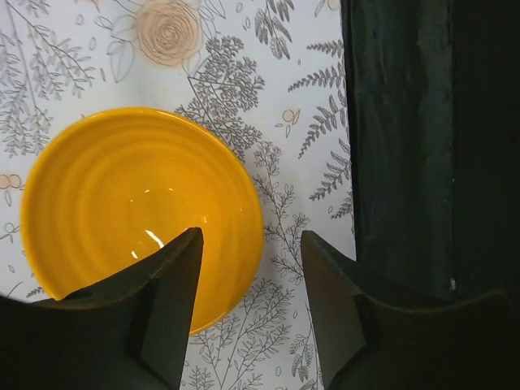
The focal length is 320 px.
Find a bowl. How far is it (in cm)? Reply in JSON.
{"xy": [128, 178], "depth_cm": 19.5}
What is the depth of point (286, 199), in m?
0.213
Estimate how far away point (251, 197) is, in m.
0.161
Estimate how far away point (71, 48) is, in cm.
19.6
